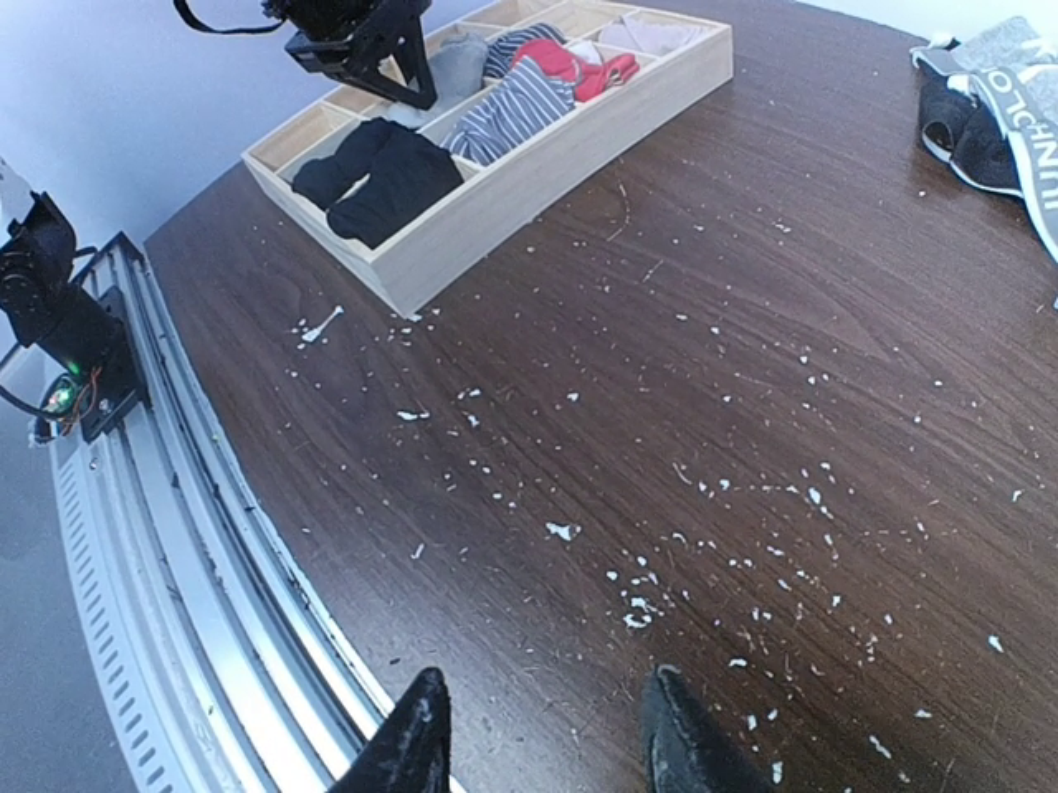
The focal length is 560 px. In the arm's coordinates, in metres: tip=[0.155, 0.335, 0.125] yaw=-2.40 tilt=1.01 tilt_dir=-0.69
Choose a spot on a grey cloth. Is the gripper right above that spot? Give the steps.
Grey cloth: pixel (526, 103)
Where the gripper would land: (614, 708)
Error right in the image ~ -0.017 m
Error up in the image ~ 0.330 m
Image right, in the arm's axes = (cos(yaw), sin(yaw)) = (cos(-2.40), sin(-2.40)) = (-0.737, -0.675)
Image up, in the arm's axes = (-sin(yaw), cos(yaw)) = (0.675, -0.737)
Move = error right * image right + error up * image up = -0.017 * (-0.737, -0.675) + 0.330 * (0.675, -0.737) = (0.235, -0.232) m
Goal = tip + move = (0.155, 0.335) + (0.235, -0.232) = (0.390, 0.103) m
Distance to move = sqrt(0.235**2 + (-0.232)**2) = 0.330 m
Lined up (within 0.02 m)? 0.330 >= 0.02, so no
